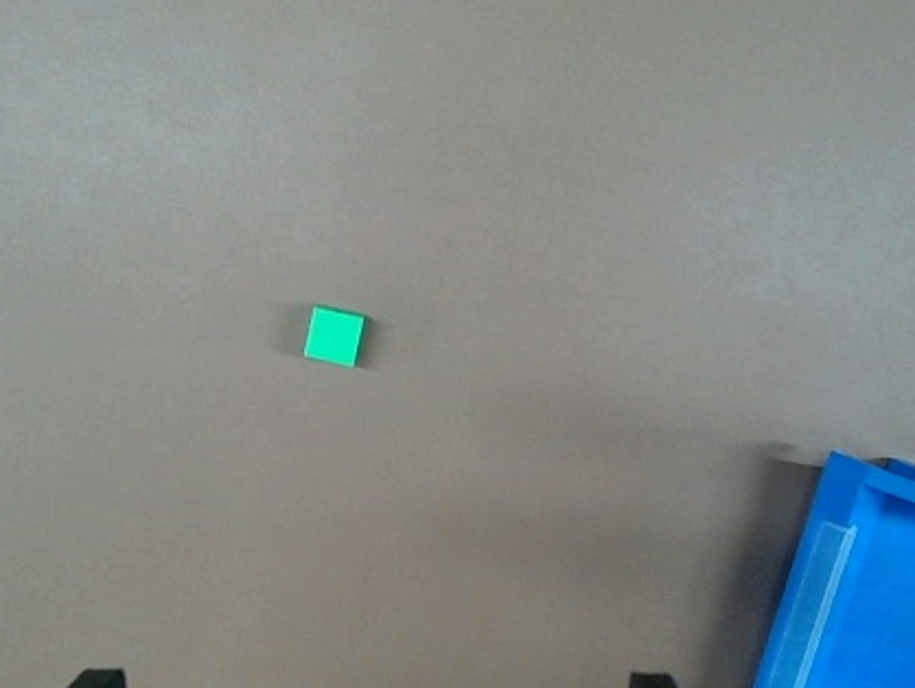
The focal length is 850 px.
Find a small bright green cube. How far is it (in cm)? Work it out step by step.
Pixel: (336, 331)
Edge pixels: (328, 363), (340, 309)
Size in the image = √((340 - 328)² + (363 - 309)²) = 55 px
Physical size ≈ 3.7 cm
Distance from the camera = focal length · physical size / size in the image = 850 · 3.7 / 55 = 57.2 cm
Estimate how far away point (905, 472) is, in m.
0.63
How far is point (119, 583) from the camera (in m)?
0.64
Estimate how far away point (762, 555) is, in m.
0.66
